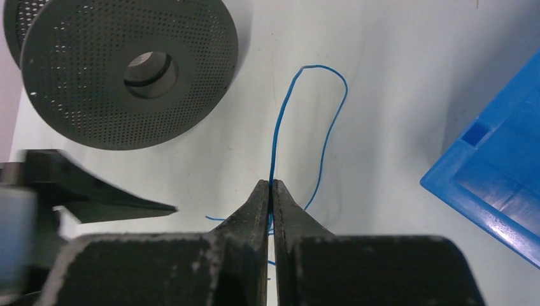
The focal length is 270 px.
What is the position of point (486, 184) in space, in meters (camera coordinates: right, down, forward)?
(0.174, 0.025, 0.221)

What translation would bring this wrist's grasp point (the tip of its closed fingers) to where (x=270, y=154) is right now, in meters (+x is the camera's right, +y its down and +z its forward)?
(-0.001, -0.017, 0.165)

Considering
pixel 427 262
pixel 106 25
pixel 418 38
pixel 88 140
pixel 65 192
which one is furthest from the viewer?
pixel 88 140

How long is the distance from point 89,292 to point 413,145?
0.874 ft

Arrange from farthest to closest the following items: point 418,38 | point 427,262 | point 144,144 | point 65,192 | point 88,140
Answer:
point 144,144 → point 88,140 → point 418,38 → point 65,192 → point 427,262

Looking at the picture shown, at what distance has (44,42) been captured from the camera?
0.688 ft

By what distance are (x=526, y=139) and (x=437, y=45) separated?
0.107 meters

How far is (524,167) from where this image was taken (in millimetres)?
211

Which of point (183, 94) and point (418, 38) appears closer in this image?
point (418, 38)

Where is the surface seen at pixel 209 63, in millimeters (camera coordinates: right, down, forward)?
(-71, -102, 308)

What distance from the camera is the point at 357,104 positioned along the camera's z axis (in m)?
0.277

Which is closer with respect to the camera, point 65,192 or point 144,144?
point 65,192

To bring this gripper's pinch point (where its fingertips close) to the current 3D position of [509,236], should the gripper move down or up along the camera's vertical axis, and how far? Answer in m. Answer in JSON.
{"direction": "down", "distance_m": 0.029}

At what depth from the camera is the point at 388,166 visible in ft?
0.843

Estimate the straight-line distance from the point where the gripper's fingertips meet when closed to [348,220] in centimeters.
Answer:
14.7

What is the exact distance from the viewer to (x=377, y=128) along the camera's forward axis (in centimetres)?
26.5

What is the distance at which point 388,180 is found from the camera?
0.837 ft

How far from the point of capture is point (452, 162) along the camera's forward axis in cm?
14.2

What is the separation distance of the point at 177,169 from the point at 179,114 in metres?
0.085

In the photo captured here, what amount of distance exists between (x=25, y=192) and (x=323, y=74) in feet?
0.869

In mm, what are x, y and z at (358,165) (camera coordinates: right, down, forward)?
(85, 11, 269)

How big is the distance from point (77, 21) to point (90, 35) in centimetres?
1.2

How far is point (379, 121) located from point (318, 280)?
259mm

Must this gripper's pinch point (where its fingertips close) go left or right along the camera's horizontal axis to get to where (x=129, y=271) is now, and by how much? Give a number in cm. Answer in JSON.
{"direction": "left", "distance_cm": 1.6}

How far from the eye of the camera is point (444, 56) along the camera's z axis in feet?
0.811

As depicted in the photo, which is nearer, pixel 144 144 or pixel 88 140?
pixel 88 140

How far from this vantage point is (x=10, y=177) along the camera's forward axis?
0.466ft
